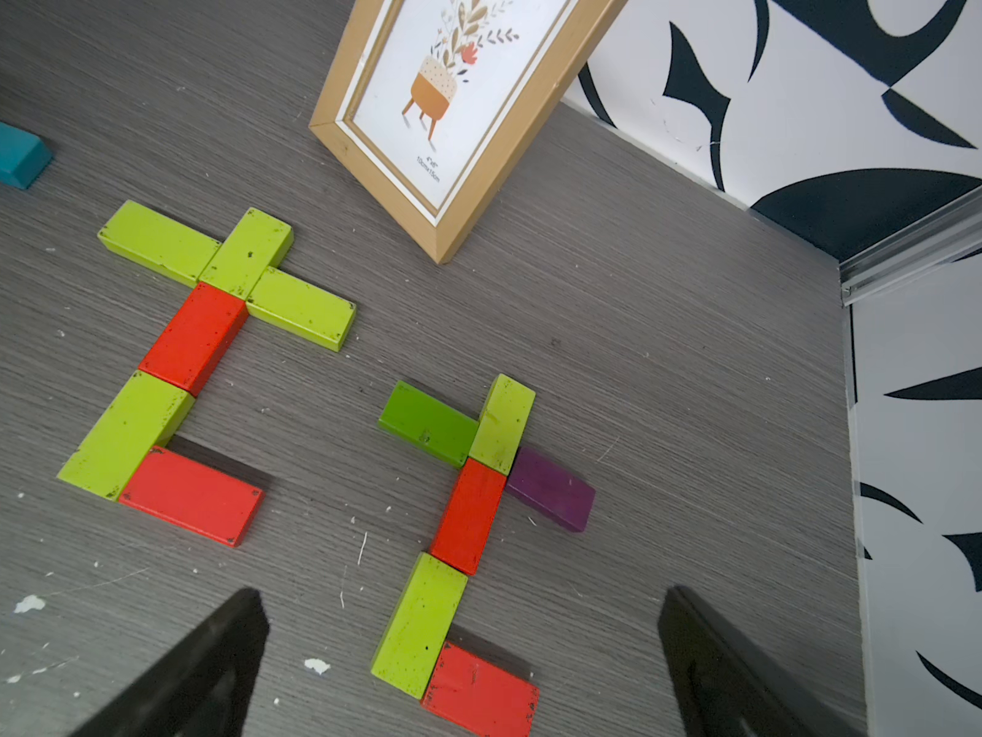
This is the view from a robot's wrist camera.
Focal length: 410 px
> The lime green rectangular block at (416, 631) — how much sideways and how much up or down to line up?
left: 31 millimetres / down: 127 millimetres
> how much do we shift the wrist sideways to center the fingers on the purple block at (543, 484)
right: 45 millimetres
> What is the remaining forward travel for the fingers to reach the purple block at (543, 484)?
147 millimetres
> Could you estimate how far the red block at (179, 489) is from the camera?
214 millimetres
